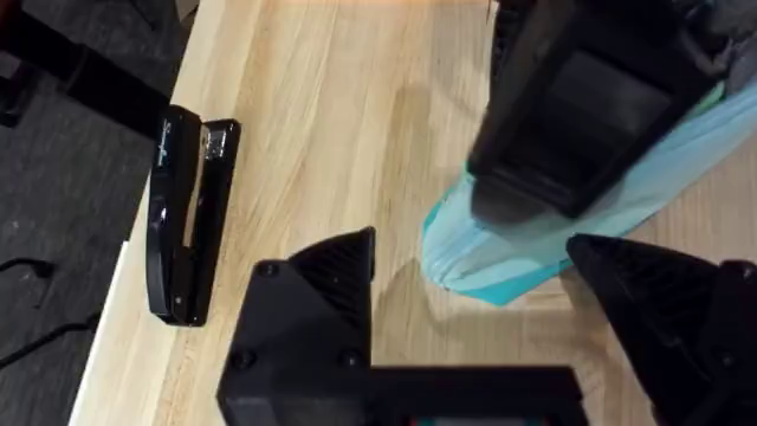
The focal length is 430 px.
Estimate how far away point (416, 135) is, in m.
0.331
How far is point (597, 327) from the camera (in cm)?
25.2
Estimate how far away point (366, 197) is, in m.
0.333
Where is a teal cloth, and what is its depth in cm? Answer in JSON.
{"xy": [490, 265], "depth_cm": 23.3}
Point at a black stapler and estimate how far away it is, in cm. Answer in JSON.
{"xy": [195, 152], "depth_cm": 36.1}
